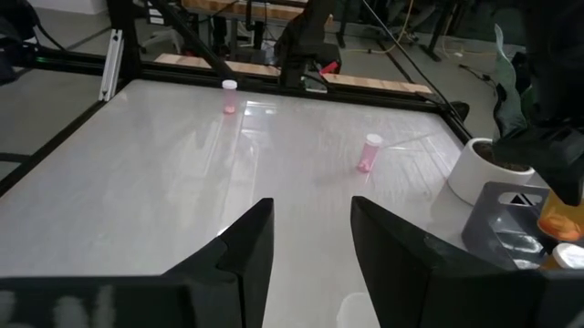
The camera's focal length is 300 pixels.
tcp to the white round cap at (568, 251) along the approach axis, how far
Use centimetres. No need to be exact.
Approx. 16 cm.
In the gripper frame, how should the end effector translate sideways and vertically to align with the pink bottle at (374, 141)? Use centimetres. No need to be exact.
Go 12 cm right and 8 cm down.
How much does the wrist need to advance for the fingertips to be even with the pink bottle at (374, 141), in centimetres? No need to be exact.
Looks like 35 cm.
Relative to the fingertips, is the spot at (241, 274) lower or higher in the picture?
In the picture, the spot at (241, 274) appears lower than the fingertips.
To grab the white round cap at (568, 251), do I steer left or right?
That's right.
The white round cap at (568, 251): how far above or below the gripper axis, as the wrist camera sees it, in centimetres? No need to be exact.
Nudge it 14 cm down.
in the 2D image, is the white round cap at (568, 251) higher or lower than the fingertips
The white round cap at (568, 251) is lower in the 2D image.
